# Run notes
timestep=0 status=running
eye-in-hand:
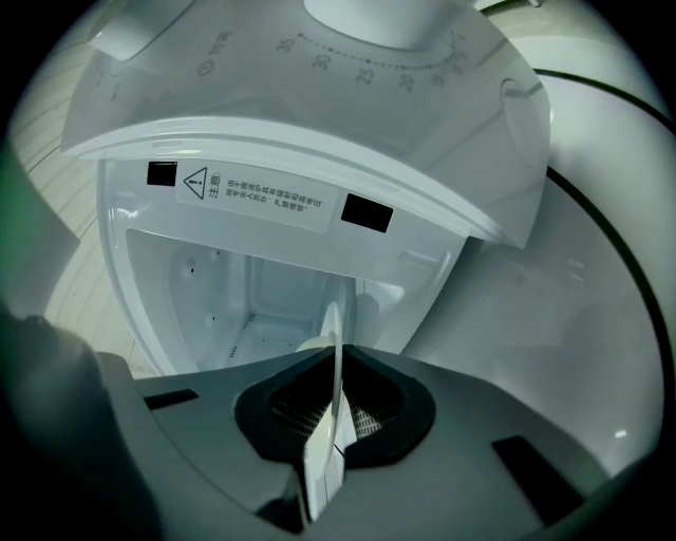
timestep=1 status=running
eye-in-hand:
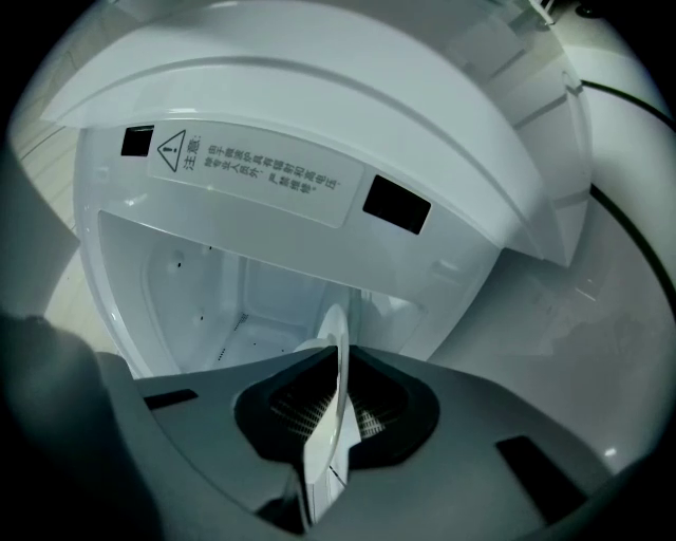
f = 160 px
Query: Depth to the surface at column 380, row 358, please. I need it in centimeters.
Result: 8.0
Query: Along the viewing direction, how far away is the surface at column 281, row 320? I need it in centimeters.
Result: 37.9
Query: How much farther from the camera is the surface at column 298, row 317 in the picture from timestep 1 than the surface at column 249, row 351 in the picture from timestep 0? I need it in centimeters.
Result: 9.3
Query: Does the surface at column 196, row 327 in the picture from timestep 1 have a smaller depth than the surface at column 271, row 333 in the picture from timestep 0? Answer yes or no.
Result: Yes.
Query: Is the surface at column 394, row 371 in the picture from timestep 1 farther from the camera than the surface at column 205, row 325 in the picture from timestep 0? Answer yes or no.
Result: No.
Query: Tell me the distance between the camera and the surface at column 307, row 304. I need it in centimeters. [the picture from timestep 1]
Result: 37.2
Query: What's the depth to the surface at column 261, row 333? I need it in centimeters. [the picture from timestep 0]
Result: 34.9
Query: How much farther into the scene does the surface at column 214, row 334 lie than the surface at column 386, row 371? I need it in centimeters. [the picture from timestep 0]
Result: 15.6
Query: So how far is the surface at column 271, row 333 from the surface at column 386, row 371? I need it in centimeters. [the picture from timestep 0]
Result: 36.7
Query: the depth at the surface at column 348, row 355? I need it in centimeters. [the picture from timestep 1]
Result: 9.4
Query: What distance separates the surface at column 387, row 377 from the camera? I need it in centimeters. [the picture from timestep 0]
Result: 6.3
